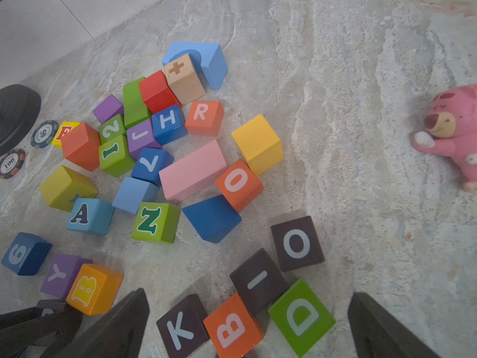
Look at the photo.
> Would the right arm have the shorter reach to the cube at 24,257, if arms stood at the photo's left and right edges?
No.
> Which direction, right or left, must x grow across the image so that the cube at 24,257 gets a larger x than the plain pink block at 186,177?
Left.
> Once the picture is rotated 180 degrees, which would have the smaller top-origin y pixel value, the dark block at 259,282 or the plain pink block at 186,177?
The dark block.
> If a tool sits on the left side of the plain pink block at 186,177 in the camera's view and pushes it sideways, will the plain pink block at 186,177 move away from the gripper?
No.
